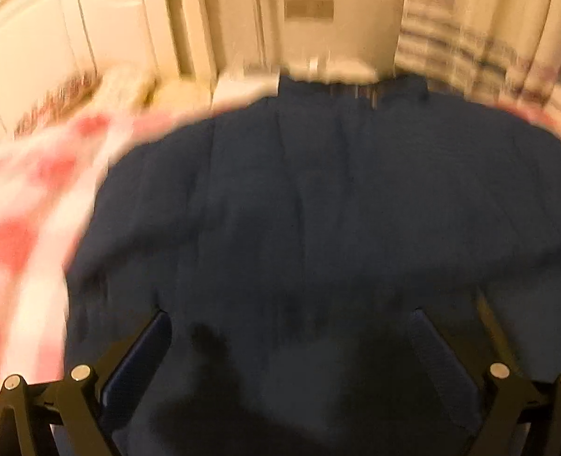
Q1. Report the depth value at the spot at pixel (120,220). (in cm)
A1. 15.9 cm.

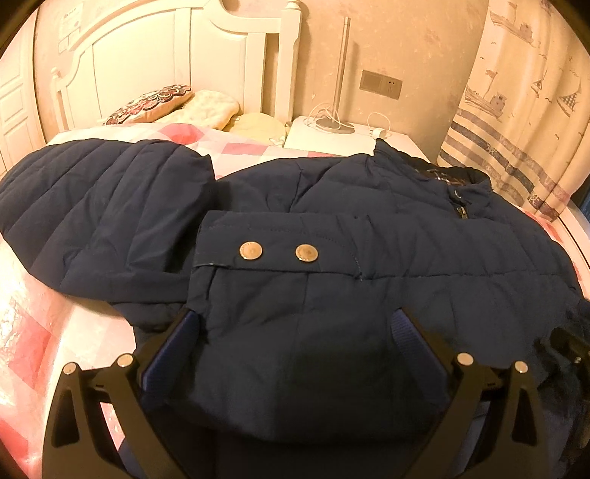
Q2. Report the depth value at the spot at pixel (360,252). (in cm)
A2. 14.0 cm.

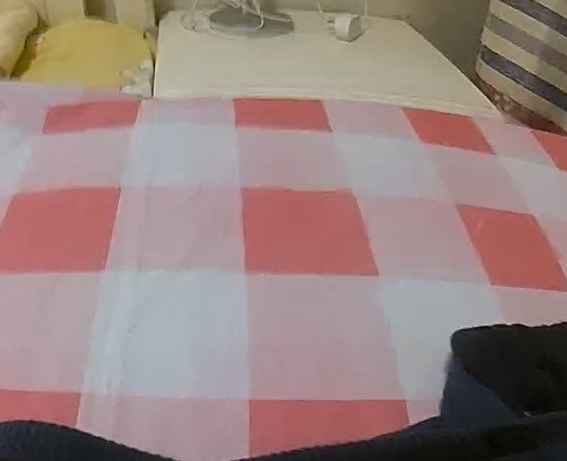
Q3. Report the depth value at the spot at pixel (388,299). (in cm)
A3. 19.8 cm.

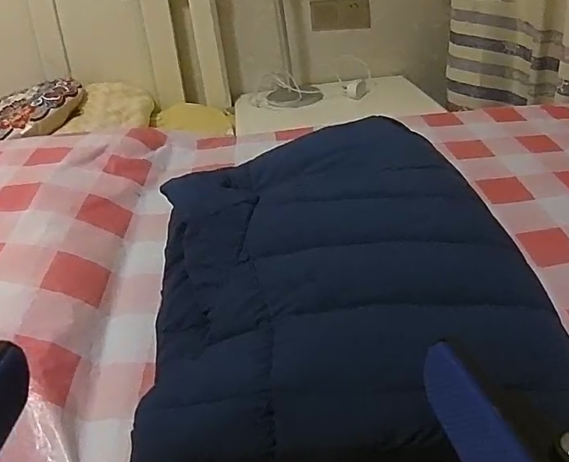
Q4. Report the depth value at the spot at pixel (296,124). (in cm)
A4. 112.8 cm.

